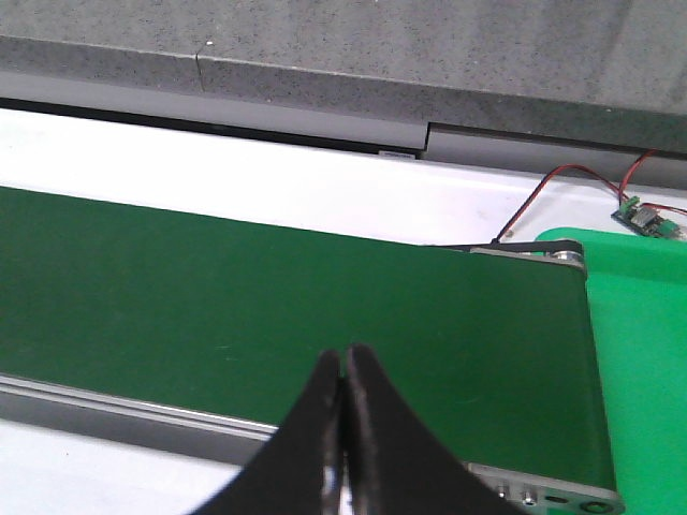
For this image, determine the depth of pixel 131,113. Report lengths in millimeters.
Approximately 591 millimetres
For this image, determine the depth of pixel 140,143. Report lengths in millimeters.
Approximately 562 millimetres
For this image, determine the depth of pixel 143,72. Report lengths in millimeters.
Approximately 526 millimetres
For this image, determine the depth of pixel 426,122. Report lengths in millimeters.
Approximately 539 millimetres
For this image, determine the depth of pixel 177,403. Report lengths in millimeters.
Approximately 297 millimetres
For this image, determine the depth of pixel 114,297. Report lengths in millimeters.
Approximately 345 millimetres
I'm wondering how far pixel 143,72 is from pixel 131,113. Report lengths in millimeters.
Approximately 79 millimetres
